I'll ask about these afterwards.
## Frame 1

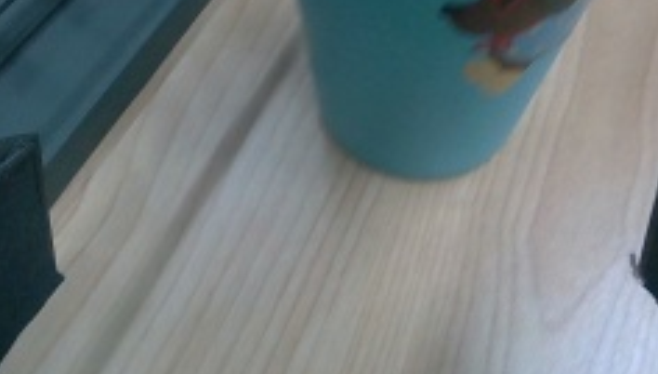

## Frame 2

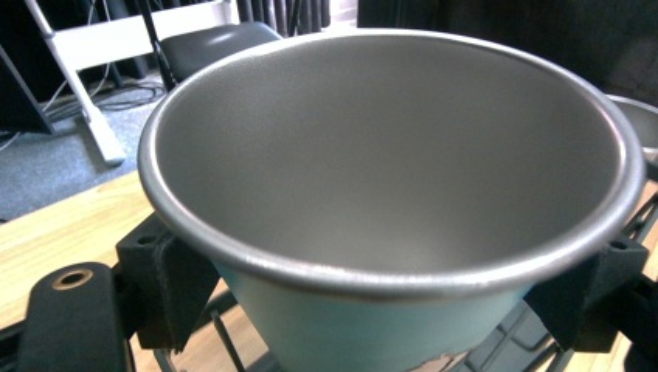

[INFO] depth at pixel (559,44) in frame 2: 105.7 cm
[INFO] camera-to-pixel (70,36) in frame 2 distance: 133.0 cm
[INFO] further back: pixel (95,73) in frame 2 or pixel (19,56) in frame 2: pixel (95,73) in frame 2
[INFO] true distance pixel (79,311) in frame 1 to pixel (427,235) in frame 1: 9.4 cm
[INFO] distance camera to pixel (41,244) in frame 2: 26.5 cm
